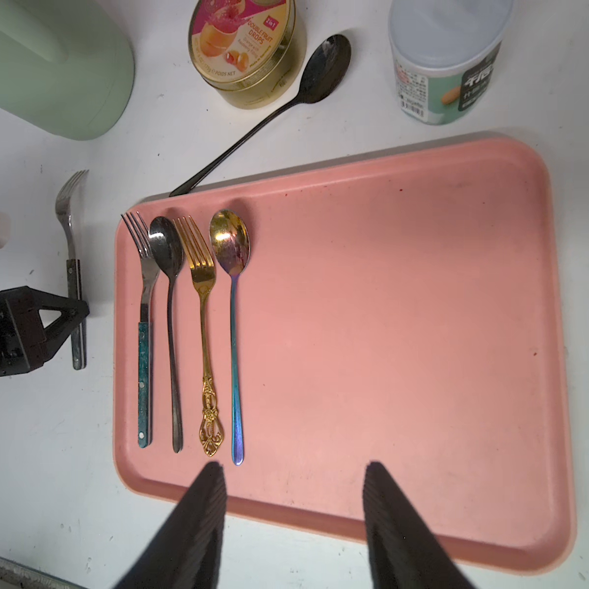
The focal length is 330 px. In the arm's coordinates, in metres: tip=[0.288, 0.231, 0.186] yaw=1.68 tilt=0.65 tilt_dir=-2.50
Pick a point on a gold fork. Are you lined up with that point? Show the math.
Gold fork: at (194, 242)
Going straight down, the gripper lands at: (374, 380)
Offset right in the image ~ -0.162 m
Offset up in the image ~ 0.111 m
Image right, in the arm's axes = (cos(yaw), sin(yaw)) = (cos(1.68), sin(1.68)) = (-0.109, 0.994)
Image up, in the arm's axes = (-sin(yaw), cos(yaw)) = (-0.994, -0.109)
Move = offset right * image right + offset up * image up = -0.162 * (-0.109, 0.994) + 0.111 * (-0.994, -0.109) = (-0.093, -0.173) m
New position = tip + move = (0.288, 0.231) + (-0.093, -0.173) = (0.195, 0.058) m
Distance to move = sqrt((-0.093)**2 + (-0.173)**2) = 0.196 m
Lined up (within 0.02 m)? 0.196 >= 0.02, so no
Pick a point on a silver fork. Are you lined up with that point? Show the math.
Silver fork: at (135, 224)
Going straight down, the gripper lands at: (374, 380)
Offset right in the image ~ -0.235 m
Offset up in the image ~ 0.133 m
Image right, in the arm's axes = (cos(yaw), sin(yaw)) = (cos(1.68), sin(1.68)) = (-0.109, 0.994)
Image up, in the arm's axes = (-sin(yaw), cos(yaw)) = (-0.994, -0.109)
Move = offset right * image right + offset up * image up = -0.235 * (-0.109, 0.994) + 0.133 * (-0.994, -0.109) = (-0.107, -0.248) m
New position = tip + move = (0.288, 0.231) + (-0.107, -0.248) = (0.181, -0.017) m
Distance to move = sqrt((-0.107)**2 + (-0.248)**2) = 0.270 m
Lined up (within 0.02 m)? 0.270 >= 0.02, so no
